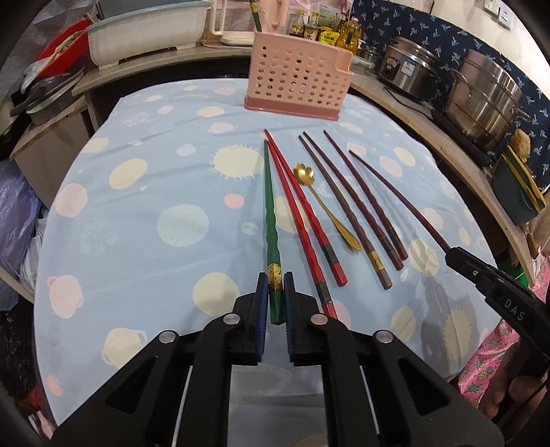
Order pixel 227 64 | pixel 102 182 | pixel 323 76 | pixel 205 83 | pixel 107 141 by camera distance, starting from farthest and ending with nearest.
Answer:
1. pixel 227 64
2. pixel 205 83
3. pixel 323 76
4. pixel 107 141
5. pixel 102 182

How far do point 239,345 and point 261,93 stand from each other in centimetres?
36.4

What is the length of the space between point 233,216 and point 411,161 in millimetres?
354

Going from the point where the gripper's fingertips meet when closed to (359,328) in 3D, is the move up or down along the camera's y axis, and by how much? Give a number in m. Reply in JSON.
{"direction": "down", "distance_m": 0.050}

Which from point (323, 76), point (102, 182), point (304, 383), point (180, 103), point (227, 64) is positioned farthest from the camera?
point (227, 64)

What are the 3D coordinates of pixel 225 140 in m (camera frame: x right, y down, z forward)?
(-0.067, -0.109, 0.260)

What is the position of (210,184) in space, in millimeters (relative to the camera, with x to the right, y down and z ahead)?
(-67, -40, 210)

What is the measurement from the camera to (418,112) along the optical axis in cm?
54.0

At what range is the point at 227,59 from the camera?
0.51 m

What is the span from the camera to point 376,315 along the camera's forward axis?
0.15m

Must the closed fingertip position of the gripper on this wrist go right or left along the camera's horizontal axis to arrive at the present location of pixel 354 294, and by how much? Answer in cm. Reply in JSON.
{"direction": "right", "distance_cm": 6.8}

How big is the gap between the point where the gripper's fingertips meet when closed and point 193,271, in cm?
6.8

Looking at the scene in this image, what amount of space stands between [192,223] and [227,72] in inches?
26.87

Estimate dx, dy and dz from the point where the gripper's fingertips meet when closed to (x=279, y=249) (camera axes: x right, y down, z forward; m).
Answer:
(0.004, -0.013, 0.050)

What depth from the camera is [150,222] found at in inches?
6.72

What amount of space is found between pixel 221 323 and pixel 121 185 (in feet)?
0.68

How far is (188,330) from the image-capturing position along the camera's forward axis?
5.00 inches

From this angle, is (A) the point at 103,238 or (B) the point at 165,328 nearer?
(B) the point at 165,328

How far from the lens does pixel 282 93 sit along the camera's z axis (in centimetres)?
31.5

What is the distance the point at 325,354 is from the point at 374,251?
0.15 m

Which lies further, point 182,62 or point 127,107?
point 182,62

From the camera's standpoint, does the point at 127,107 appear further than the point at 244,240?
Yes

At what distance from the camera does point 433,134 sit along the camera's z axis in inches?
16.79

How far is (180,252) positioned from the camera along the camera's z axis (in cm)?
16.1

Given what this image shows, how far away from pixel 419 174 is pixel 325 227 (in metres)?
0.26

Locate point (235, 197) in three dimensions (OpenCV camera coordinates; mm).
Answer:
(-40, -26, 206)

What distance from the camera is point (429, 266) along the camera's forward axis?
19.5cm
